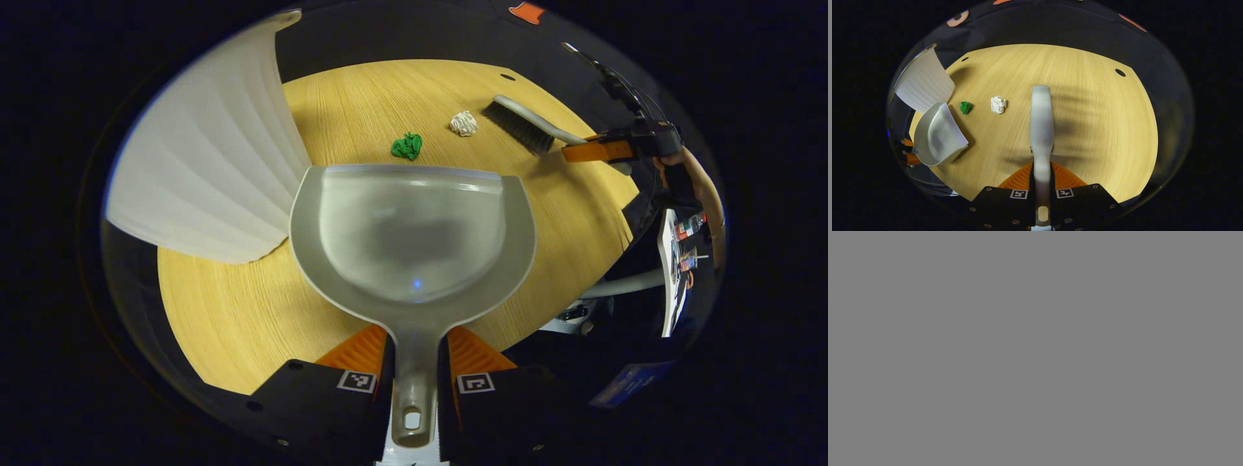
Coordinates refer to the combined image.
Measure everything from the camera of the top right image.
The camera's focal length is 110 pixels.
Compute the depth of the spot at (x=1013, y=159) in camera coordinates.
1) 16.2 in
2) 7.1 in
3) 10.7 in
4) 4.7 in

2)

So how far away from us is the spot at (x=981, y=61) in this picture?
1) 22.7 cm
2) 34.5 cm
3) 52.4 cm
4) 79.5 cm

2)

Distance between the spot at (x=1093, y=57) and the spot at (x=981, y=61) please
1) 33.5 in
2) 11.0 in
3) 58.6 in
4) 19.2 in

4)

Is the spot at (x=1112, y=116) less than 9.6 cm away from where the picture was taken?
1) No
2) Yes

1)

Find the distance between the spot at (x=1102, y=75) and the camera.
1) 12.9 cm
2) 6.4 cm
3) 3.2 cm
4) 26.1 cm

4)

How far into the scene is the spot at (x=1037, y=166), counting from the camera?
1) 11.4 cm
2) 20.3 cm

1)

